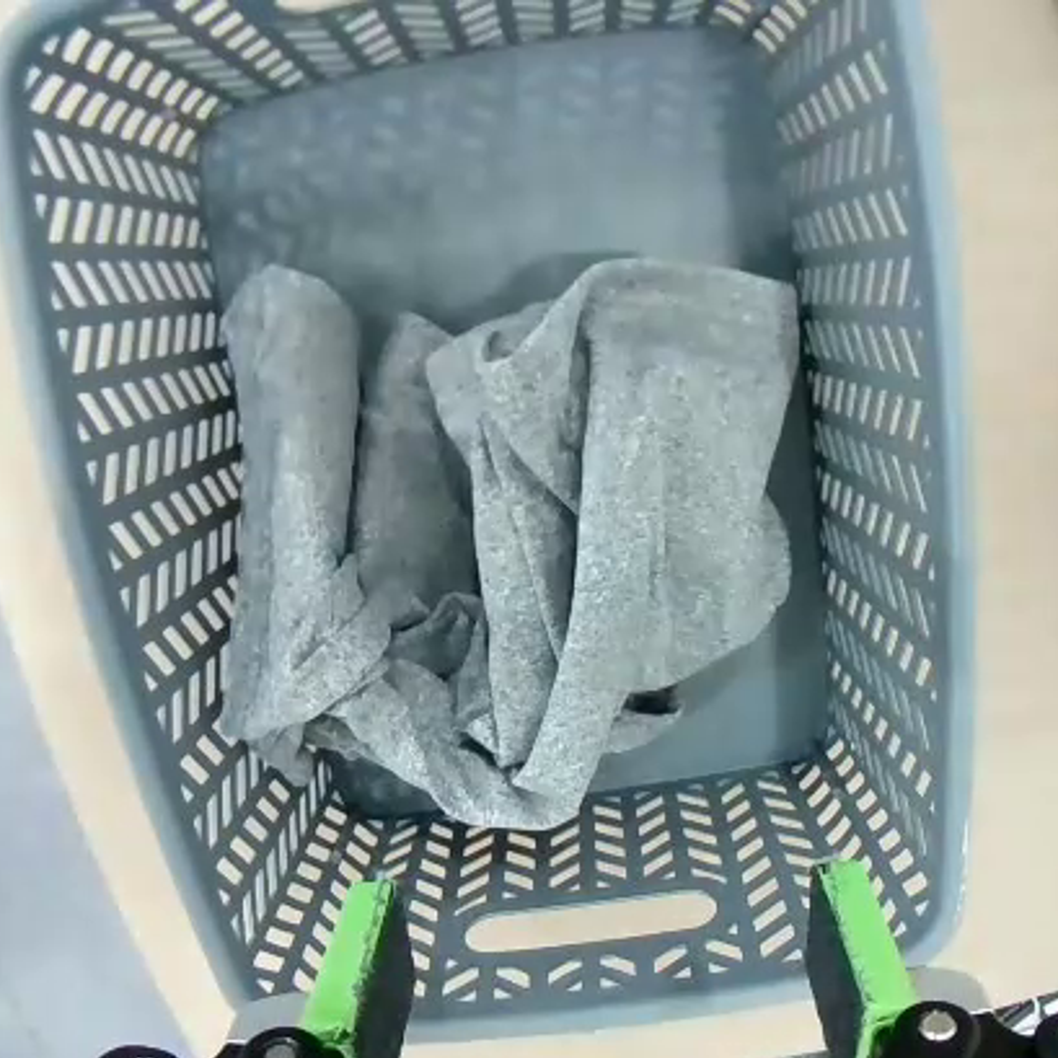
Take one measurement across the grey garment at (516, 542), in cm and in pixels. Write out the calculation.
Real span ≈ 17.6 cm
Endpoints: (242, 541), (786, 544)
Span in the image = √((786 - 242)² + (544 - 541)²) = 544 px
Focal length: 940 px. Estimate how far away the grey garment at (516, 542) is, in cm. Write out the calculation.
Distance from the camera = focal length × real span / span in the image = 940 × 17.6 / 544 = 30.4 cm
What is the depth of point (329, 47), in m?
0.244
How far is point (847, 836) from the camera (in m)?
0.315
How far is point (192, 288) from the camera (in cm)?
28.2
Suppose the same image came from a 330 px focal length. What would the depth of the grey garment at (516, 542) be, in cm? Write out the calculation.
Distance from the camera = focal length × real span / span in the image = 330 × 17.6 / 544 = 10.7 cm
